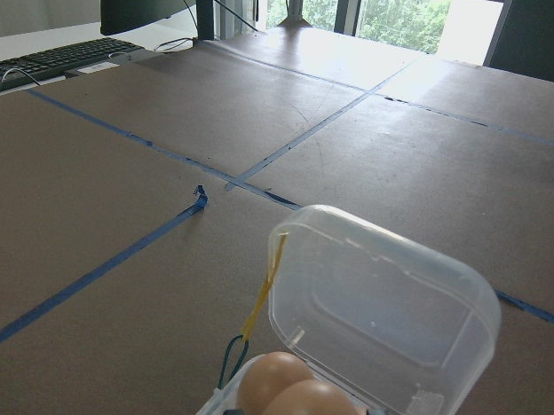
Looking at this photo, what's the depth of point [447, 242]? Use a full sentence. The estimated depth of point [447, 242] from the camera is 16 inches.
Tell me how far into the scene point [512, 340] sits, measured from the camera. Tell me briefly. The camera is separated from point [512, 340] by 12 inches.
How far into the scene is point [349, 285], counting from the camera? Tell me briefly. Point [349, 285] is at a depth of 11 inches.
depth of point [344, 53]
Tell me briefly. The scene depth at point [344, 53] is 38 inches.
